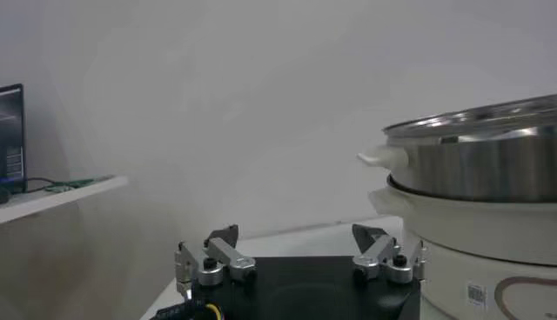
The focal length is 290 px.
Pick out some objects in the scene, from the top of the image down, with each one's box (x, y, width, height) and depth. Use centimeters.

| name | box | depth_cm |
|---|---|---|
| black computer monitor | [0, 84, 27, 109] | 63.4 |
| white electric steamer pot | [358, 96, 199, 224] | 25.8 |

